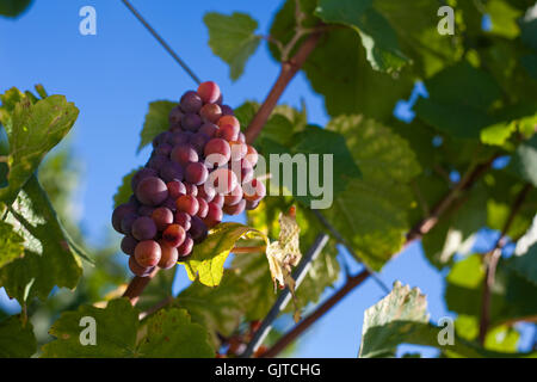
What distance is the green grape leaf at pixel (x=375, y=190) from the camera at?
It's 53.8 cm away.
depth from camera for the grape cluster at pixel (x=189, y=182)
Its depth is about 38.5 cm.
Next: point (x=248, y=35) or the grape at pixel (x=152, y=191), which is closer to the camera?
Pretty sure it's the grape at pixel (x=152, y=191).
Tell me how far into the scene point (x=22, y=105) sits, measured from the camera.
38.9 cm from the camera.
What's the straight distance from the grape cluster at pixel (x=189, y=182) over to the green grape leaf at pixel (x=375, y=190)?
Around 18.3 cm, point to point.
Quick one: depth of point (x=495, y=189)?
I'd say 66.6 cm.
